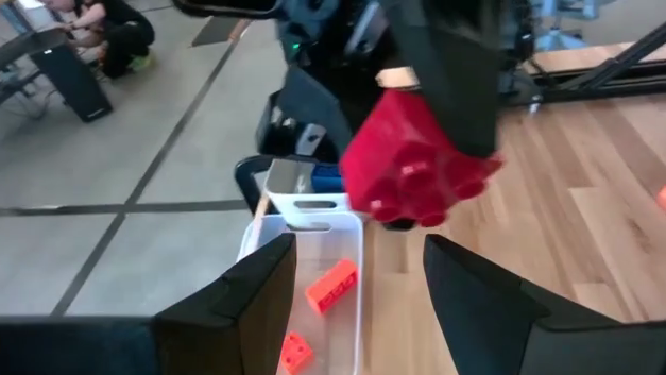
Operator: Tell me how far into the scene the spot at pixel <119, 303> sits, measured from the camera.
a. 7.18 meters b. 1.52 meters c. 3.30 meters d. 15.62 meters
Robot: b. 1.52 meters
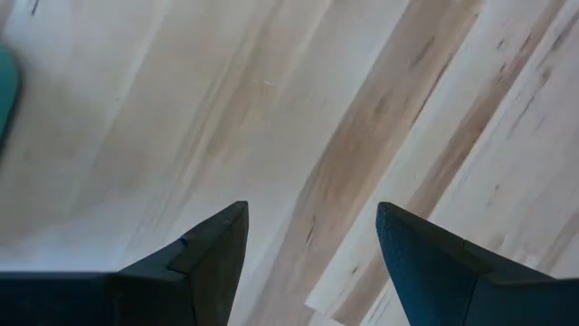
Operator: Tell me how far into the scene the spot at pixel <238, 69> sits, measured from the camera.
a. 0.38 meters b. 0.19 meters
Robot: b. 0.19 meters
